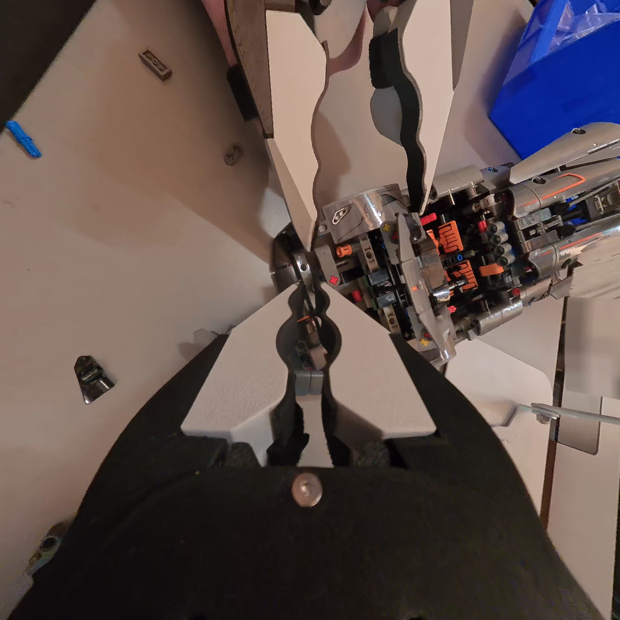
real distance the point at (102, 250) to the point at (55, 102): 8.1 cm
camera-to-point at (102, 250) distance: 14.2 cm
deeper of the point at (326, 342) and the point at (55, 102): the point at (55, 102)
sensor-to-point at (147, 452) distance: 5.8 cm
